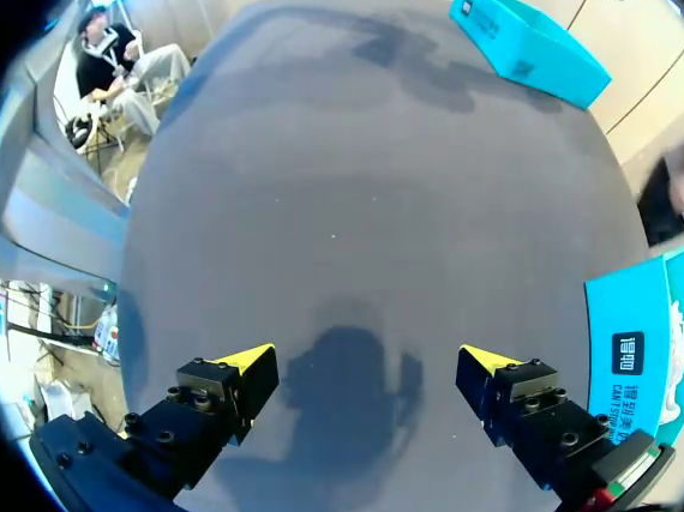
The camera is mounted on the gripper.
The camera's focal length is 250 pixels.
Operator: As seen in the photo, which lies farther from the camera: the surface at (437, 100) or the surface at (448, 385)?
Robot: The surface at (437, 100), it's more distant.
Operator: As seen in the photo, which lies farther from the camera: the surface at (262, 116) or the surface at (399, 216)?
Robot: The surface at (262, 116), it's more distant.
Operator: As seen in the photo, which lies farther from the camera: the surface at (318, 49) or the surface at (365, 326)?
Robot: The surface at (318, 49), it's more distant.
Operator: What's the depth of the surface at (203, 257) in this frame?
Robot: Close to 25.2 centimetres.
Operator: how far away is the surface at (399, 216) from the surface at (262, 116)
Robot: Looks like 23.5 centimetres.
